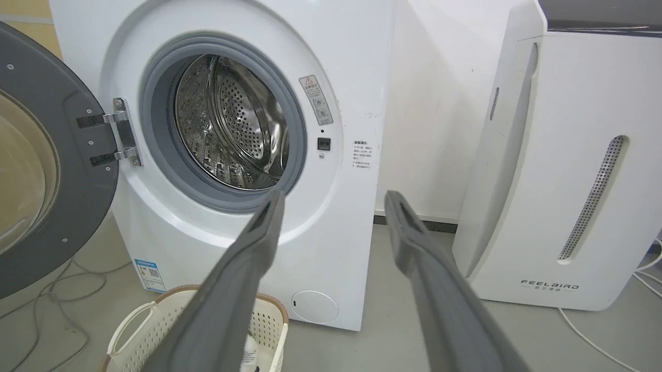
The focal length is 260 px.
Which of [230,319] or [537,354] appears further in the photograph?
[537,354]

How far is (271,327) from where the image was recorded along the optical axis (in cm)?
54.7

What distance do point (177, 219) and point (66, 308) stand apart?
0.48 m

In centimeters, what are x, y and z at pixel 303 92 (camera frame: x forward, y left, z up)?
(41.1, 4.3, 14.8)

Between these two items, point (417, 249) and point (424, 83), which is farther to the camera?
point (424, 83)

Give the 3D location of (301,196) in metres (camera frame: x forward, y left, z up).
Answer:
(0.493, 0.057, -0.023)

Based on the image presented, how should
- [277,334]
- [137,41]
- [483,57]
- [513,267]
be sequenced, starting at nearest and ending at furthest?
[137,41] → [277,334] → [513,267] → [483,57]

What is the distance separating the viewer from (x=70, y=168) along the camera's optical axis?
42.8 cm

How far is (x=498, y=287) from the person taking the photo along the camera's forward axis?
68.0cm

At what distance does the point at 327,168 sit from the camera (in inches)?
18.02

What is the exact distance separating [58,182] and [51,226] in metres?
0.08

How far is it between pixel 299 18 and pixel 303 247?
40.0cm

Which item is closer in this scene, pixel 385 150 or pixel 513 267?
pixel 513 267

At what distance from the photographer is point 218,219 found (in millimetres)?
556

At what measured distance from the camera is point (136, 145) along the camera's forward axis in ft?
1.69

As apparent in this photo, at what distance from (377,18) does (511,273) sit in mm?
685

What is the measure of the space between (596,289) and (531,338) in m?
0.22

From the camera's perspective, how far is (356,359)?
574 millimetres

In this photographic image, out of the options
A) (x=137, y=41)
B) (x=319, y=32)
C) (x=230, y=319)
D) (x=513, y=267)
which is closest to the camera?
(x=230, y=319)

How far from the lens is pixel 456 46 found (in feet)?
2.46

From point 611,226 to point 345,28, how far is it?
0.70m

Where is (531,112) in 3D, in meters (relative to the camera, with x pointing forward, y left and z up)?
(0.483, -0.391, 0.139)

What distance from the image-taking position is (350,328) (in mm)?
606
